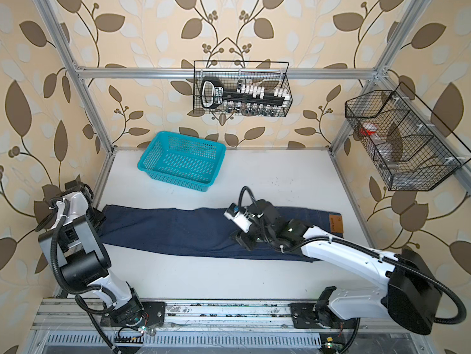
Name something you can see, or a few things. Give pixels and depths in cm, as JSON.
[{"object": "black socket tool set", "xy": [242, 100], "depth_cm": 86.0}, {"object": "red capped clear container", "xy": [369, 129], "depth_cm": 82.4}]
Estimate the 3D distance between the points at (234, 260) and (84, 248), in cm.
55.0
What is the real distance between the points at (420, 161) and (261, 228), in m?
0.546
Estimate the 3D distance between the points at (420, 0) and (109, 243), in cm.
133.3
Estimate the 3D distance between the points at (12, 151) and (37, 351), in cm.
58.9
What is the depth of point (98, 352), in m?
0.695
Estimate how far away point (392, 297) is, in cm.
42.4
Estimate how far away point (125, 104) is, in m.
1.069
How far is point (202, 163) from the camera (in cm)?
117.8
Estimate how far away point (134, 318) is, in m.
0.696
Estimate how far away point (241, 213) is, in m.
0.705
